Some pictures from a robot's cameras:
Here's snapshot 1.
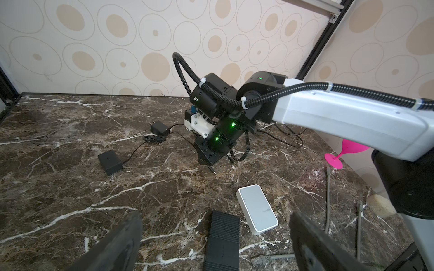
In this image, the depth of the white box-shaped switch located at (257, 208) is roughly 382 mm.
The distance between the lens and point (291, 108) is 225 mm.
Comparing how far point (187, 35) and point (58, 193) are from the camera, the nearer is point (58, 193).
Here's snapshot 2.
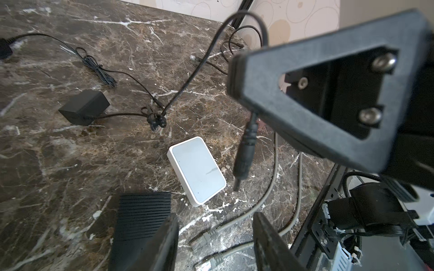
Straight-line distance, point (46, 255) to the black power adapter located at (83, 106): 169 mm.
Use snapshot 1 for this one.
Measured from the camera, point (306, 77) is 856 mm away.
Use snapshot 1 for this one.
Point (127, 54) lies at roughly 532 mm from the camera.
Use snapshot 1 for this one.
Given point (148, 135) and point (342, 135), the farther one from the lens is point (148, 135).
